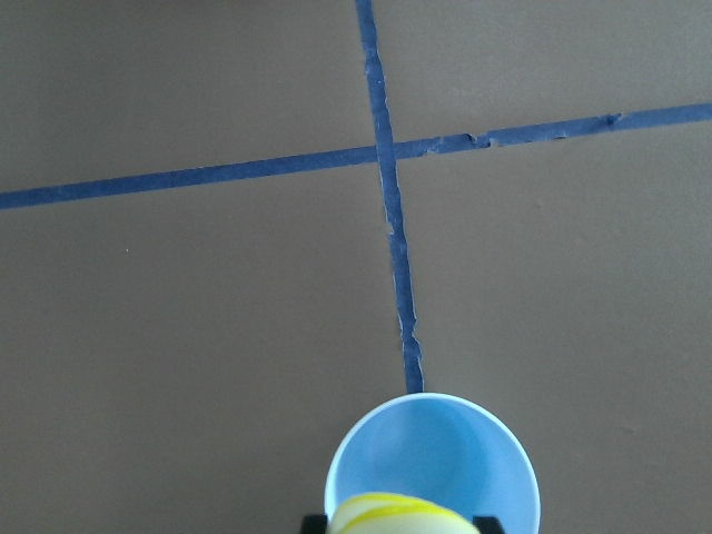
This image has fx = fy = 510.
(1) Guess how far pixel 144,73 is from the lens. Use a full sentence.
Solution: From the viewpoint of this photo, pixel 144,73 is 303 mm away.
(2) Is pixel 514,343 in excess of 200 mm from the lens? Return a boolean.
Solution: True
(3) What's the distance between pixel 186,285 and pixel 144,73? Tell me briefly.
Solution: Pixel 186,285 and pixel 144,73 are 129 mm apart.
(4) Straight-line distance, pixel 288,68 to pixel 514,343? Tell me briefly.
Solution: The Euclidean distance from pixel 288,68 to pixel 514,343 measures 201 mm.
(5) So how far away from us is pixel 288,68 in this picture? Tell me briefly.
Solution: Pixel 288,68 lies at roughly 300 mm from the camera.
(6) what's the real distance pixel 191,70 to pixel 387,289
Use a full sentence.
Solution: The segment joining pixel 191,70 and pixel 387,289 has a length of 172 mm.
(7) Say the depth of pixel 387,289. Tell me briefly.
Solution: In camera coordinates, pixel 387,289 has a depth of 280 mm.
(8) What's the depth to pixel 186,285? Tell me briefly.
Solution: The photo places pixel 186,285 at a depth of 285 mm.
